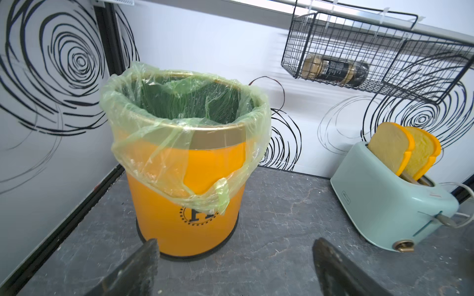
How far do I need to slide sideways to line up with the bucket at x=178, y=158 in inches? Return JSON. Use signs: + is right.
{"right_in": -2.4}
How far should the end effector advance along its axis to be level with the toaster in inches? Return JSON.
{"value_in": 7.5}
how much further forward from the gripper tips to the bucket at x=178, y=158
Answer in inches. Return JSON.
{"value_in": 3.7}
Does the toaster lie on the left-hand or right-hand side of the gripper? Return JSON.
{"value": "right"}
